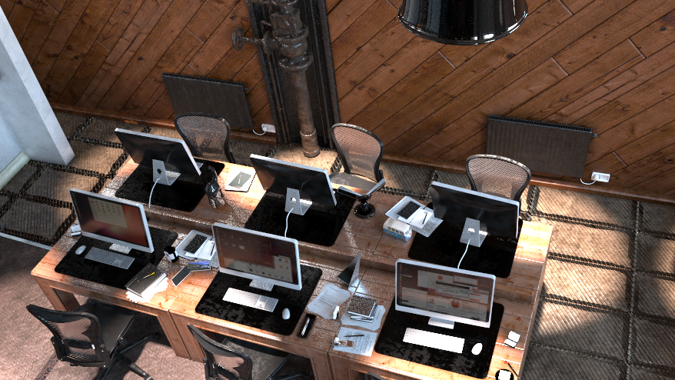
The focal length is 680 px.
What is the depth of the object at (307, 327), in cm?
521.4
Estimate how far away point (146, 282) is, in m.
5.556
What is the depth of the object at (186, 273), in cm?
564.5
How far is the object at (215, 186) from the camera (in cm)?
617.4
